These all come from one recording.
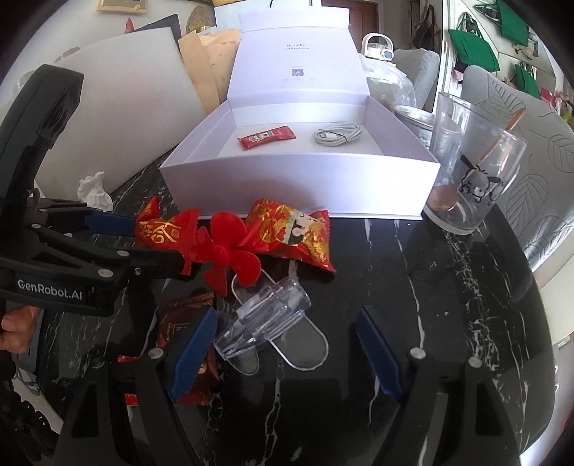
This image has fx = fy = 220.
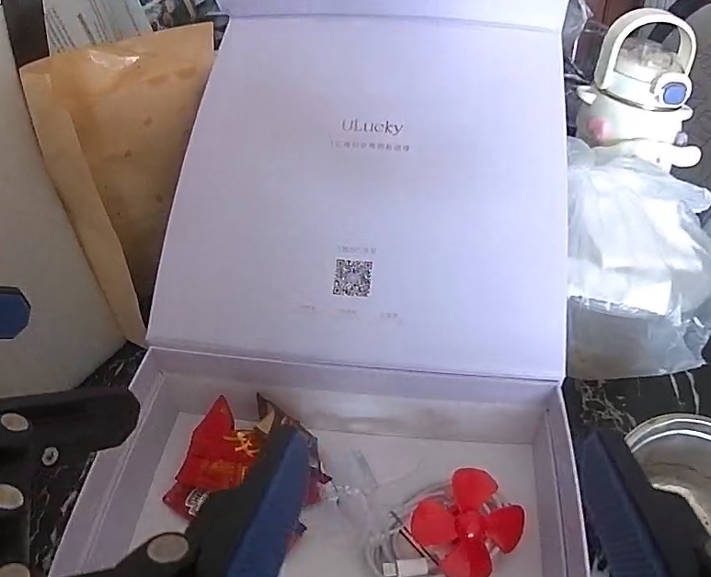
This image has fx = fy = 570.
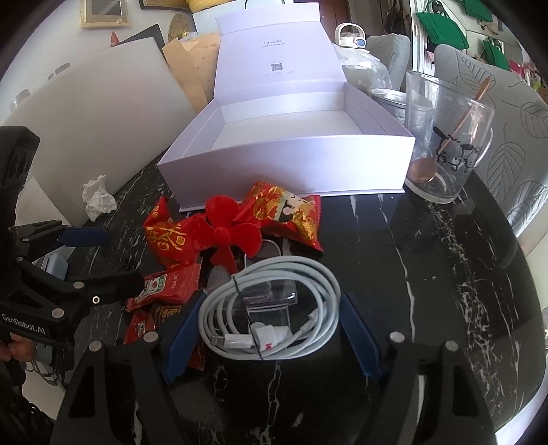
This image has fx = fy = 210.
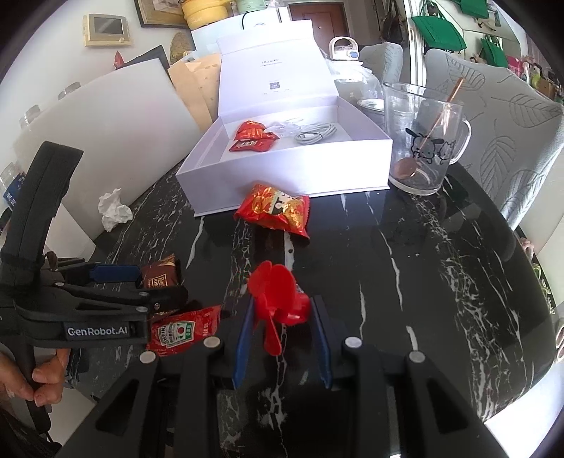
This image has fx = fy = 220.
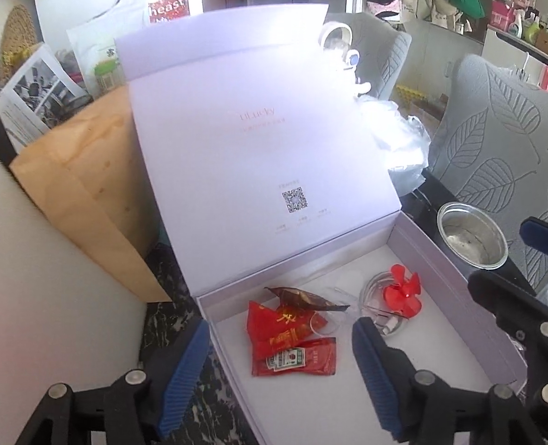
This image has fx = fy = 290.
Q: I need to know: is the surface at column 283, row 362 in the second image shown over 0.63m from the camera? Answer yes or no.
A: No.
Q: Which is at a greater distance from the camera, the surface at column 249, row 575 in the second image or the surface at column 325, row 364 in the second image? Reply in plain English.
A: Looks like the surface at column 325, row 364 in the second image.
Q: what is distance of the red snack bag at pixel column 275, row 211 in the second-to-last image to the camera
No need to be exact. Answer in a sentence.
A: The red snack bag at pixel column 275, row 211 in the second-to-last image sits about 0.18m away.
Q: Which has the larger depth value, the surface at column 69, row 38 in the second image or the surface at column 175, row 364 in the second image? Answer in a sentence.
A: The more distant is the surface at column 69, row 38 in the second image.
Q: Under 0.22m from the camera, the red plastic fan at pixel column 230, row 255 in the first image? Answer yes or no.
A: Yes.
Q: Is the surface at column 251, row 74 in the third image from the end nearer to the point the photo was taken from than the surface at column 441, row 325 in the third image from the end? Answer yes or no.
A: No.
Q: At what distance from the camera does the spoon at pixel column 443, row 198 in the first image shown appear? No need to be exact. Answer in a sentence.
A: That's 0.15m.
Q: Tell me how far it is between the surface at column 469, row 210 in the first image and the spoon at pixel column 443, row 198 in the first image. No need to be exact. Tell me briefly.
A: Close to 0.03m.
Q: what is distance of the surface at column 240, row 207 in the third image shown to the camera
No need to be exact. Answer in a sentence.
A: It's roughly 0.14m from the lens.
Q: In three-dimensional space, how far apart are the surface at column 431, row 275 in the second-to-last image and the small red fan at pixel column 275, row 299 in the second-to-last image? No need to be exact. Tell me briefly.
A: 0.13m
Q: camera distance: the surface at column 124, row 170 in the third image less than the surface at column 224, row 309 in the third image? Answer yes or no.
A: No.
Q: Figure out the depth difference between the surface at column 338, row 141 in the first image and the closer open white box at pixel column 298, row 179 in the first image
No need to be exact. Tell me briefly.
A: Roughly 0.09m farther from the camera.
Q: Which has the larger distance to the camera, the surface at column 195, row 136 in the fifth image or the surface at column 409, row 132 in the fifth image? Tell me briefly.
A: the surface at column 409, row 132 in the fifth image
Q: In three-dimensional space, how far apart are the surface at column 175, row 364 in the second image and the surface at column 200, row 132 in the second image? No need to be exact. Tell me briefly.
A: Approximately 0.14m.
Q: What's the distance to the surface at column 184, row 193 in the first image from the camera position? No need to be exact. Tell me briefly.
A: Approximately 0.17m.
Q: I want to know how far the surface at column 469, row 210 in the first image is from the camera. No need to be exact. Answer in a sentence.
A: The camera is 0.13m from the surface at column 469, row 210 in the first image.
